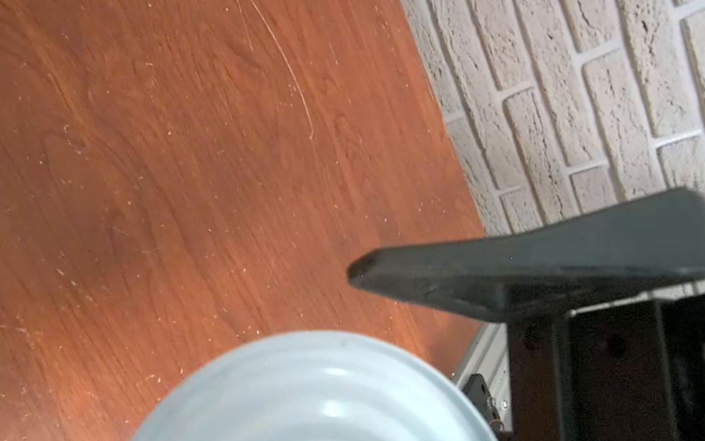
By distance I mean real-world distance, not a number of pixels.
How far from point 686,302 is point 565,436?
4.6 centimetres

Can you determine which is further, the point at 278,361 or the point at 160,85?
the point at 160,85

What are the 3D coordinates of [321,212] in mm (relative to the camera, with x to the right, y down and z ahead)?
(-28, -5, 411)

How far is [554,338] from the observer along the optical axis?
14.7 centimetres

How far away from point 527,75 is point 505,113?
0.162ft

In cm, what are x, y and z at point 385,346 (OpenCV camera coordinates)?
(0.6, 2.1, 8.6)

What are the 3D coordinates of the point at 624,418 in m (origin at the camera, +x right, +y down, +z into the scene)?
(0.072, 0.050, 0.131)

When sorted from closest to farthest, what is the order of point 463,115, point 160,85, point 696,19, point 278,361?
point 278,361 < point 160,85 < point 696,19 < point 463,115

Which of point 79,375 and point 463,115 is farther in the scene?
point 463,115

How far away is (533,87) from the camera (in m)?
0.614

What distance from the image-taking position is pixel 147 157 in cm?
29.7

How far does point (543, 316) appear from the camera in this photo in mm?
150

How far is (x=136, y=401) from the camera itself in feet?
0.840

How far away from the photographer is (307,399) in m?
0.081

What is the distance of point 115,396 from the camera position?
0.813 ft

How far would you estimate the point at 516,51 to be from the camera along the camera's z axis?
609 mm

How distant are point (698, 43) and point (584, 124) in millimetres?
122

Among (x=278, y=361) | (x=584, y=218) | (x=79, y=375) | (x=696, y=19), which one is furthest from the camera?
(x=696, y=19)

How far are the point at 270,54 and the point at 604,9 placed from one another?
372 mm

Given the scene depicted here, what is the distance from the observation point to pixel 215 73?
35.6cm

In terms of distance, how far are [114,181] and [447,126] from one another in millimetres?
498

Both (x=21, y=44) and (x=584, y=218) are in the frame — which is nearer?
(x=584, y=218)

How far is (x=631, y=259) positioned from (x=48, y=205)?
260mm
